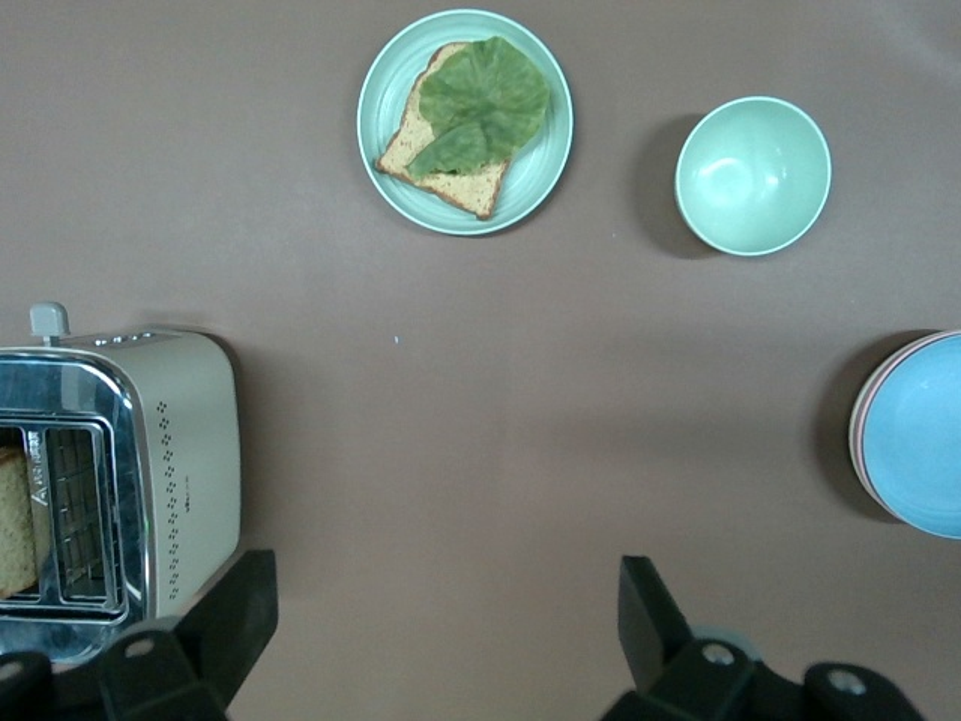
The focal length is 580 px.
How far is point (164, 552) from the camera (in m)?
0.459
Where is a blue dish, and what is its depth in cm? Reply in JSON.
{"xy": [921, 436], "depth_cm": 56.1}
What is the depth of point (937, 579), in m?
0.606
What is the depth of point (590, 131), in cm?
55.1
